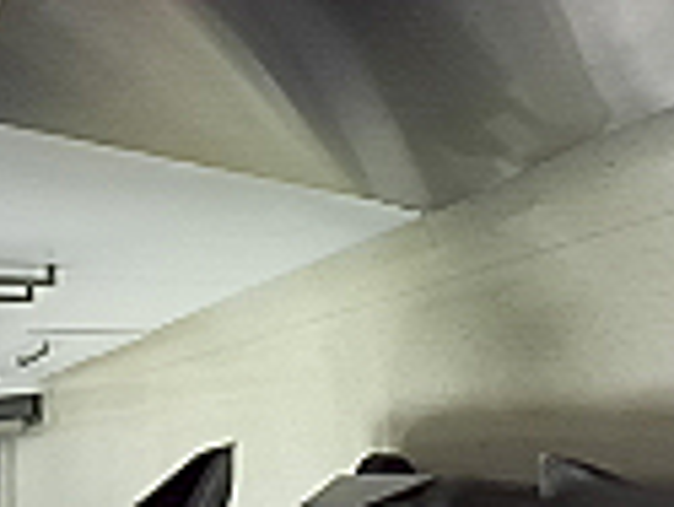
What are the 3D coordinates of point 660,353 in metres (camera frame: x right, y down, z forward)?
(0.433, 0.134, 0.660)

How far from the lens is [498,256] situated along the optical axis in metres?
0.813

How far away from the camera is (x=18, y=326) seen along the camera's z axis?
3.586ft

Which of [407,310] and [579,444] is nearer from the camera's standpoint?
[579,444]

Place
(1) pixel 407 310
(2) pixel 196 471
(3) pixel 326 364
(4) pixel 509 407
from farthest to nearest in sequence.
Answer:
(3) pixel 326 364, (1) pixel 407 310, (4) pixel 509 407, (2) pixel 196 471

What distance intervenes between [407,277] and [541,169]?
304 millimetres

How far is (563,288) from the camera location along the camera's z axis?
74.4 centimetres

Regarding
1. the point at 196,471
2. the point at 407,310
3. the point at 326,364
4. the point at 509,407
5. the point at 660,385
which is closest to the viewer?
the point at 196,471

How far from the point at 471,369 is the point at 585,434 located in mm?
188

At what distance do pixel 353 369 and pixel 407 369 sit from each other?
0.135 meters

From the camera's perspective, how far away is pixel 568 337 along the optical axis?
0.734 m

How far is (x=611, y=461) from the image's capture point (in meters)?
0.679

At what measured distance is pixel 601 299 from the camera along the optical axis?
71.1cm

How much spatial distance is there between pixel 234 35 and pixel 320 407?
874mm

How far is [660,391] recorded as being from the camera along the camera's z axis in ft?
2.150

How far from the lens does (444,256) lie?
87.9 cm

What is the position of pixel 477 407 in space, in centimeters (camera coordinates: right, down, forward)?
(23.2, 25.6, 81.4)

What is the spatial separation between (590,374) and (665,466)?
0.138m

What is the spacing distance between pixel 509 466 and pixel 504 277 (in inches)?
11.74

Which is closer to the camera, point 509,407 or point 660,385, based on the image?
point 660,385

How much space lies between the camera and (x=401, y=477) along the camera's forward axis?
0.724 m

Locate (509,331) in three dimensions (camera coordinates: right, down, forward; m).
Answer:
(0.278, 0.126, 0.790)
